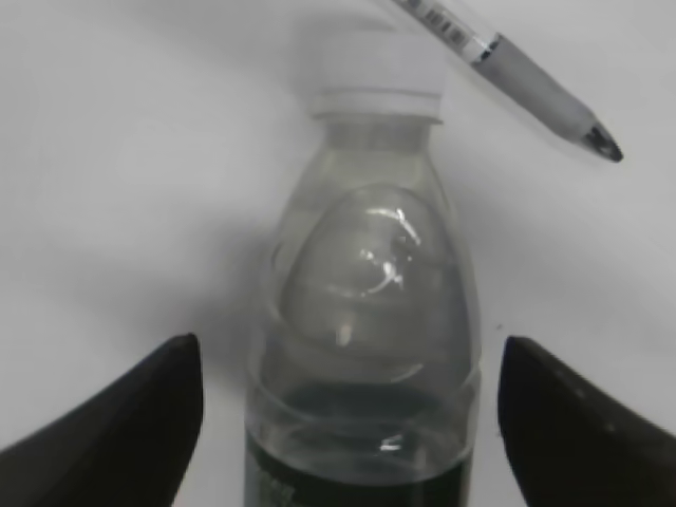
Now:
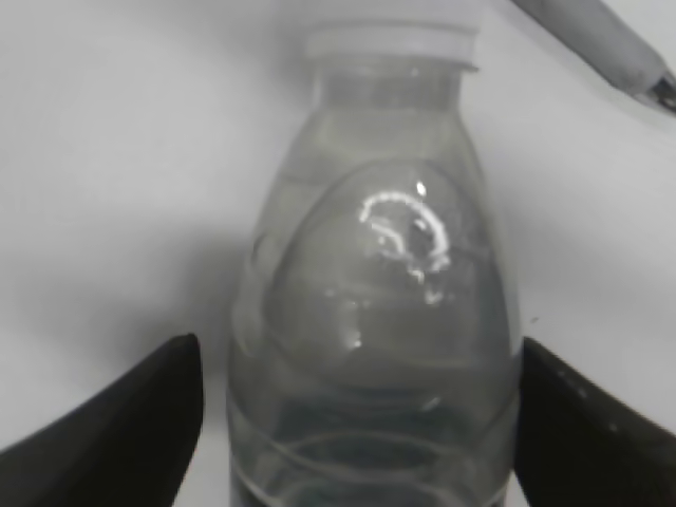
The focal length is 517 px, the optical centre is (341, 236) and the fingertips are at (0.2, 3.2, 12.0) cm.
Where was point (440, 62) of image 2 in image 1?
[414, 118]
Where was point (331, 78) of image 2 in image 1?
[333, 126]
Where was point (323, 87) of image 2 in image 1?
[327, 133]
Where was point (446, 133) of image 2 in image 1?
[419, 169]
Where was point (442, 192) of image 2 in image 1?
[417, 214]
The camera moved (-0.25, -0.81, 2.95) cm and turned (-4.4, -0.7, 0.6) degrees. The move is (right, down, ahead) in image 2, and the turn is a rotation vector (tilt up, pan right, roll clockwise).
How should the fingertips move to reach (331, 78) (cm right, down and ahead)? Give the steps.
In image 1: (333, 126)
Lens distortion: small
Corrected for the turn = (333, 126) rotated by (4.4, 0.7, -0.6) degrees = (338, 84)
Disparity in x = 338 - 331 = 7 px, too small to triangulate
Estimated depth ≈ 12.7 cm
Right of the camera = (x - centre x) × depth / focal length = (331 - 341) × 12.7 / 517 = -0.2 cm
Down from the camera = (y - centre y) × depth / focal length = (78 - 236) × 12.7 / 517 = -3.9 cm
From the fingertips = (right, down, depth) - fingertips = (-0.2, -3.9, 12.7) - (0.2, 3.2, 12.0) = (-0.4, -7.1, 0.7) cm
Between the fingers? no
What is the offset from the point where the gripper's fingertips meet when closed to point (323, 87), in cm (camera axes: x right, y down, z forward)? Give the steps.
In image 1: (327, 133)
Lens distortion: small
Corrected for the turn = (327, 133) rotated by (4.4, 0.7, -0.6) degrees = (332, 91)
Disparity in x = 332 - 323 = 9 px, too small to triangulate
Estimated depth ≈ 12.8 cm
Right of the camera = (x - centre x) × depth / focal length = (323 - 341) × 12.8 / 517 = -0.4 cm
Down from the camera = (y - centre y) × depth / focal length = (87 - 236) × 12.8 / 517 = -3.7 cm
From the fingertips = (right, down, depth) - fingertips = (-0.4, -3.7, 12.8) - (0.2, 3.2, 12.0) = (-0.6, -6.9, 0.8) cm
Between the fingers? no
